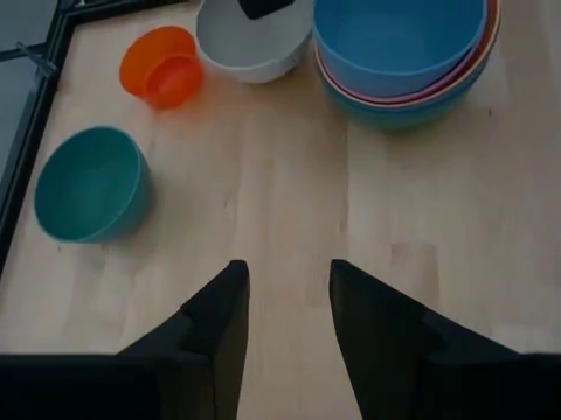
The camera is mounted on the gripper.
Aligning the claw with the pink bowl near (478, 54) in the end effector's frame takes 177 millimeters right and 75 millimeters up.
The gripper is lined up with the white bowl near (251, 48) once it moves 20 millimeters left and 89 millimeters up.
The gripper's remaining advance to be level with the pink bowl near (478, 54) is 253 millimeters.
